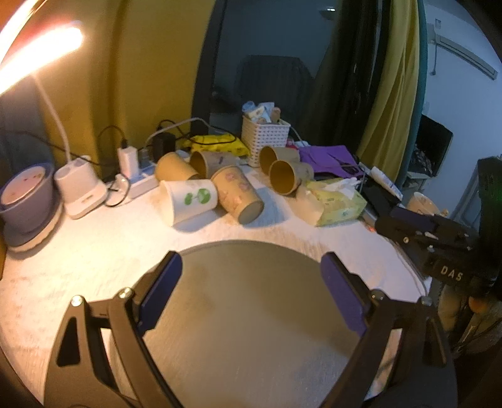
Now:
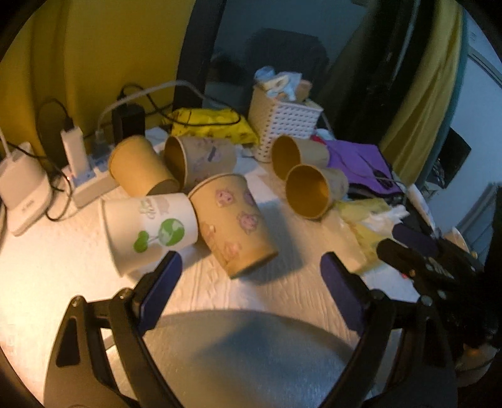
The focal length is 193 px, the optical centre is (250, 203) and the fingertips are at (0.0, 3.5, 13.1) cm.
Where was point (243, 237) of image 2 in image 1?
[242, 193]
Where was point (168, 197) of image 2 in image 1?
[200, 180]
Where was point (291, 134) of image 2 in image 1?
[271, 145]
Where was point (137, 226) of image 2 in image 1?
[186, 190]
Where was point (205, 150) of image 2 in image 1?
[216, 158]
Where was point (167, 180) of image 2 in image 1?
[196, 174]
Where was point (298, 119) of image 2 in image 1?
[274, 134]
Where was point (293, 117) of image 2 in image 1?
[271, 133]
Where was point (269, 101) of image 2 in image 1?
[253, 125]
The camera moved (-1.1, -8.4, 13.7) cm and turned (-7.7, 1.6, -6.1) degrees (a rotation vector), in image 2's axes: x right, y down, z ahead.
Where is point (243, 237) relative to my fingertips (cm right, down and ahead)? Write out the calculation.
In image 1: (242, 193)
Lens distortion: small
Corrected for the turn = (242, 193) rotated by (7.7, -1.6, 6.1) degrees = (239, 166)
Shift in y = 166 - 237 = -71 px
Pixels from centre = 166 - 203 = -37 px
Depth = (focal length * move down - pixels from centre * move ahead) / shift = (193 * (-8.4) - (-37) * 13.7) / (-71) = (-1621.2 - (-506.9)) / (-71) = -1114.3 / (-71) = 15.7 cm
Right of the camera = (x - centre x) * depth / focal length = (243 - 250) * 15.7 / 193 = -0.6 cm
Down from the camera = (y - centre y) * depth / focal length = (237 - 203) * 15.7 / 193 = 2.8 cm
From the fingertips = (right, down, depth) - fingertips = (-0.6, 2.8, 15.7) - (0.0, 3.5, 13.1) = (-0.6, -0.7, 2.6) cm
Is that point where the fingertips would close? no
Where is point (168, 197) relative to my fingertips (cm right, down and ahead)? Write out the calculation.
In image 1: (200, 180)
Lens distortion: small
Corrected for the turn = (200, 180) rotated by (7.7, -1.6, 6.1) degrees = (197, 147)
Shift in y = 147 - 197 = -50 px
Pixels from centre = 147 - 203 = -56 px
Depth = (focal length * move down - pixels from centre * move ahead) / shift = (193 * (-8.4) - (-56) * 13.7) / (-50) = (-1621.2 - (-767.2)) / (-50) = -854 / (-50) = 17.1 cm
Right of the camera: about -7.7 cm
Down from the camera: about -0.6 cm
From the fingertips = (right, down, depth) - fingertips = (-7.7, -0.6, 17.1) - (0.0, 3.5, 13.1) = (-7.7, -4.1, 4.0) cm
Is that point where the fingertips would close? no
